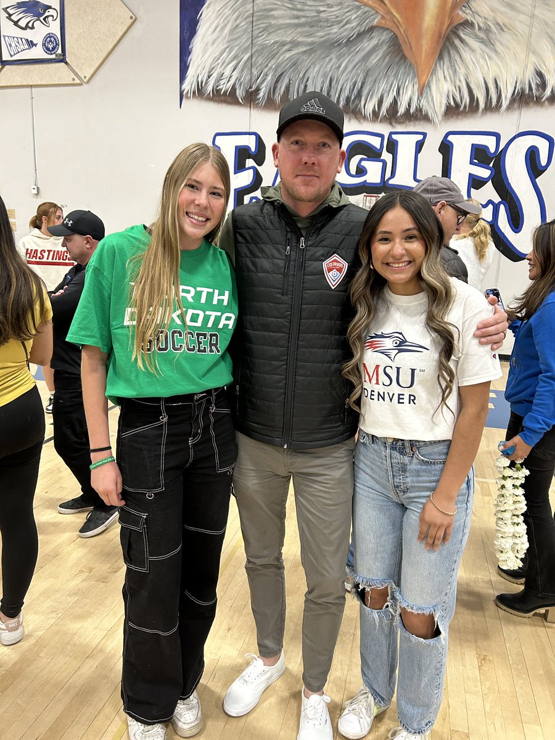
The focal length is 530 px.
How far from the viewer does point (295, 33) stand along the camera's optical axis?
7062mm

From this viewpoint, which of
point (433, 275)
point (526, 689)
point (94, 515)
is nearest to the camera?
point (433, 275)

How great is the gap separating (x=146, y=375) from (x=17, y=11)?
8968 mm

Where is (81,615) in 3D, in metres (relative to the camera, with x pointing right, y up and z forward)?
(-0.85, -1.06, 2.31)

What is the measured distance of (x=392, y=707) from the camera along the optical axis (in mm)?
1895

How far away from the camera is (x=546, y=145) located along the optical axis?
22.1 ft

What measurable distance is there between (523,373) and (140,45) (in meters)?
7.49

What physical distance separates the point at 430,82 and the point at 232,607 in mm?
6874

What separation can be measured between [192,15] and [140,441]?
25.0 feet

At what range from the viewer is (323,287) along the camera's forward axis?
5.23ft

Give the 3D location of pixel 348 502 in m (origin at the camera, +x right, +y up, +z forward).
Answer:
(0.22, -0.42, 1.68)

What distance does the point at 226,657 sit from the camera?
212cm

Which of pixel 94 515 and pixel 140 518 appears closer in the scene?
pixel 140 518

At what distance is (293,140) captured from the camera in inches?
63.6

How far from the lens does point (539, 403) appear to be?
214cm

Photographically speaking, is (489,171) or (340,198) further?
(489,171)

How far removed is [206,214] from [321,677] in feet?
5.08

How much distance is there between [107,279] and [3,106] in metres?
8.48

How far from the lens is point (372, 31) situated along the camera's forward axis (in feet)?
22.5

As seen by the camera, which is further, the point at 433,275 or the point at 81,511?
the point at 81,511

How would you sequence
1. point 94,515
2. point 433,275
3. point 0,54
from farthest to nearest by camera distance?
point 0,54
point 94,515
point 433,275

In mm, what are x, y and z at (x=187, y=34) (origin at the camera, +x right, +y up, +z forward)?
(-1235, 4589, 7289)

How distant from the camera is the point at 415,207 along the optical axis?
4.80ft
